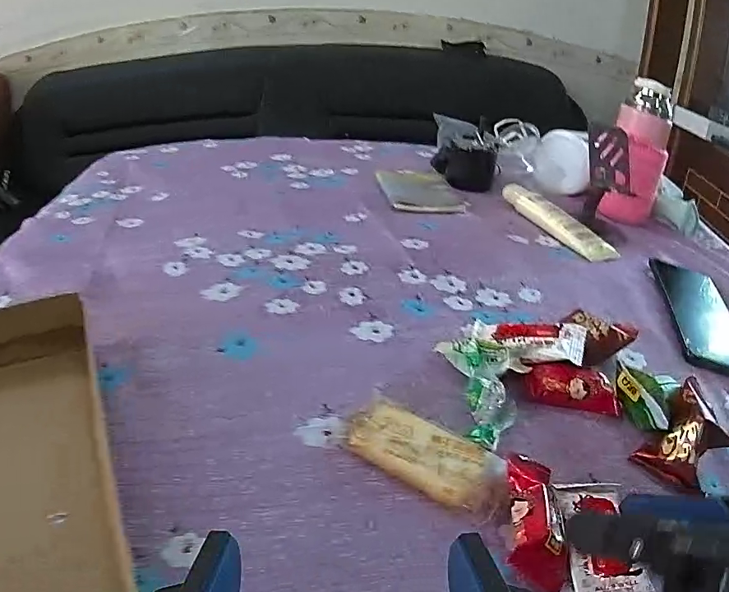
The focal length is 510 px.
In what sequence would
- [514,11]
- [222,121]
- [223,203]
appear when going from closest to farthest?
[223,203]
[222,121]
[514,11]

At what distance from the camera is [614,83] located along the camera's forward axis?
1705mm

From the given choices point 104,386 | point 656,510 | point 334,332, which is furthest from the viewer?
point 334,332

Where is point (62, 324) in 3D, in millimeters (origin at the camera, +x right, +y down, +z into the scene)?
(-189, 9, 278)

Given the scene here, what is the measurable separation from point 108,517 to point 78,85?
5.265 ft

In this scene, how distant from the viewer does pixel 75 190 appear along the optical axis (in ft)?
1.75

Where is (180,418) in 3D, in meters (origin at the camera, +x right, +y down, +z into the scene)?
(-0.098, 0.062, 0.249)

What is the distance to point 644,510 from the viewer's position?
0.19 m

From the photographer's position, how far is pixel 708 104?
3.936 feet

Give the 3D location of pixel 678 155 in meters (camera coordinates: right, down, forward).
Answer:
(0.946, -0.484, 1.296)

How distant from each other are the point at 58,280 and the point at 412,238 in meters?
0.30

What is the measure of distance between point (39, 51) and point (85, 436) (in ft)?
6.07

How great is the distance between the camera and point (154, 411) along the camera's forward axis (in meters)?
0.25

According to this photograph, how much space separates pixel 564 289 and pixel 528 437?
7.31 inches

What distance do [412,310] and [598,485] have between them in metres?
0.17

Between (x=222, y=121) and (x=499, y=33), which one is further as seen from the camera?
(x=499, y=33)

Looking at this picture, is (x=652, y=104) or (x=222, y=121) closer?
(x=652, y=104)

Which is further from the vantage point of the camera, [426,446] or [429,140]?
[429,140]

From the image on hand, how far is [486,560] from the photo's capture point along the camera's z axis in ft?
0.31

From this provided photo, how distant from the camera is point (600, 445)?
0.842 ft

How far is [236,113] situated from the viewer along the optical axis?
4.678ft

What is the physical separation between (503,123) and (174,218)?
4.318ft

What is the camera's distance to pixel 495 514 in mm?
211
